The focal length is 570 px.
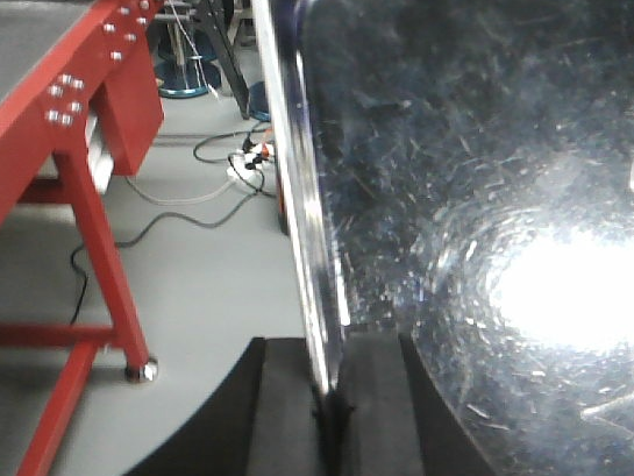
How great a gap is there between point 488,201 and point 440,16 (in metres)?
0.063

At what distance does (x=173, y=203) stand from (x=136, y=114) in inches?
29.27

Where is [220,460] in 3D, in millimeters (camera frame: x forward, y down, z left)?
(77, 29, 13)

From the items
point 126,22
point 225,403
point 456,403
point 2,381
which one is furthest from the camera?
point 2,381

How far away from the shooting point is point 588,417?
164 mm

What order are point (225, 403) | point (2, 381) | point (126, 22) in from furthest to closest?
point (2, 381), point (126, 22), point (225, 403)

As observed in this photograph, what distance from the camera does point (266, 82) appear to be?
0.147 meters

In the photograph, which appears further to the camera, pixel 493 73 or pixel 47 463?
pixel 47 463

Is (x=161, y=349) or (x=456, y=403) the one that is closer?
(x=456, y=403)

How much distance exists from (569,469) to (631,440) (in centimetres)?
2.0

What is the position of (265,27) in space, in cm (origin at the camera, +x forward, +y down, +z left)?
(15.1, -5.6, 1.4)

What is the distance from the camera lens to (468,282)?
168 millimetres

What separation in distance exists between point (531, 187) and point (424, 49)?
5.6 centimetres

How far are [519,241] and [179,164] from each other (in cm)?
208.9

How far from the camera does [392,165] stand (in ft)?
0.573

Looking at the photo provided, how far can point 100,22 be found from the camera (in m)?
0.894

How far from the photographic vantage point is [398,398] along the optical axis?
0.293ft

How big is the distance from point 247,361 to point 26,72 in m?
0.835

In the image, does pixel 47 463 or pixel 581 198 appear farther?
pixel 47 463

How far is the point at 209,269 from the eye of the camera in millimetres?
1740

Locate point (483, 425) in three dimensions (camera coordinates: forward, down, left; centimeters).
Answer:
(16.2, 5.1, -4.6)

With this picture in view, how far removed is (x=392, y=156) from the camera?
17.5 cm

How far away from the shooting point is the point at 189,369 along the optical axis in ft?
4.828
